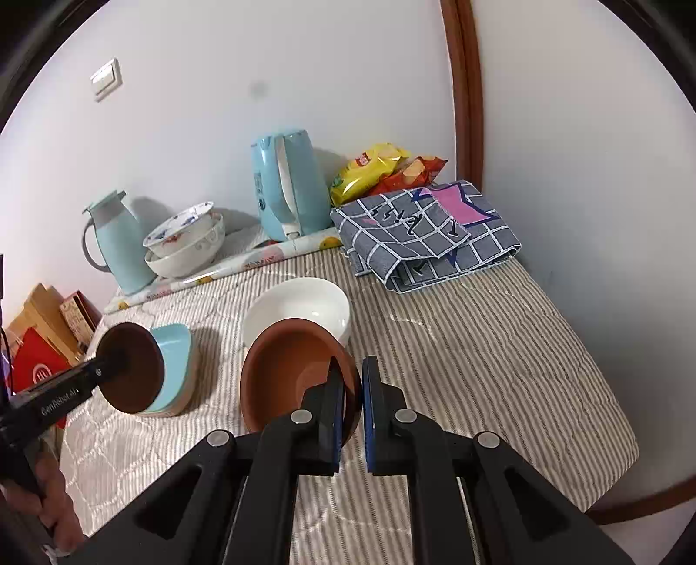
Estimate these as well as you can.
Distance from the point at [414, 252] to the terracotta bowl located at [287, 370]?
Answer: Approximately 27.1 cm
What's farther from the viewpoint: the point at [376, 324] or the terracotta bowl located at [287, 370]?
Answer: The point at [376, 324]
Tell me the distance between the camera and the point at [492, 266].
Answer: Approximately 38.4 cm
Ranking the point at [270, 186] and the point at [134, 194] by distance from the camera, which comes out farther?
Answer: The point at [134, 194]
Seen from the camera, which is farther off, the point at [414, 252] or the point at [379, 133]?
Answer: The point at [379, 133]
